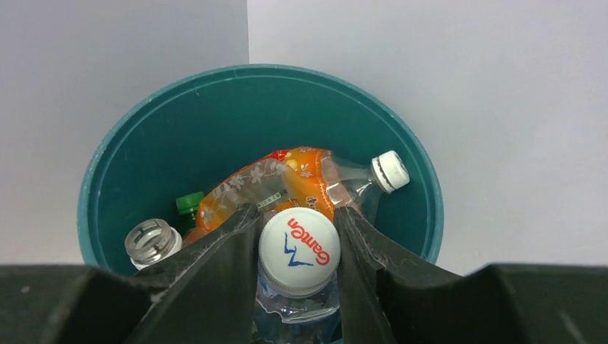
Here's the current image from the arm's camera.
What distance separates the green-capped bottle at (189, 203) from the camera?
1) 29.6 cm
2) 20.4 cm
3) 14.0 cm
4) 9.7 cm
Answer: 1
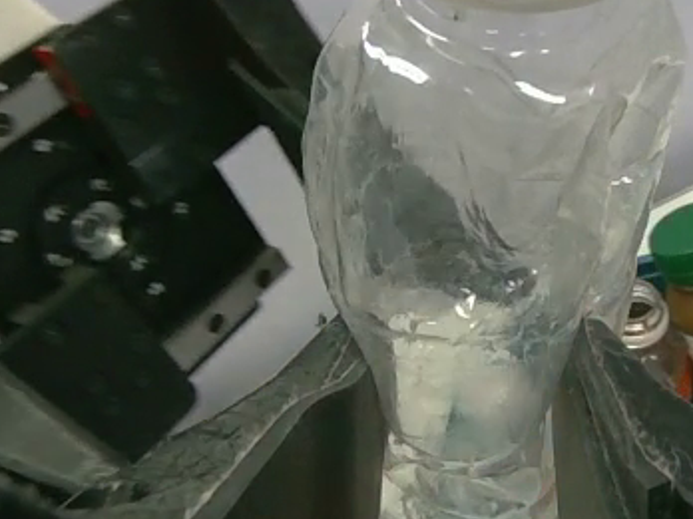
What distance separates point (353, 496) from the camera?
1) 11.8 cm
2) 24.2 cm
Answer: 1
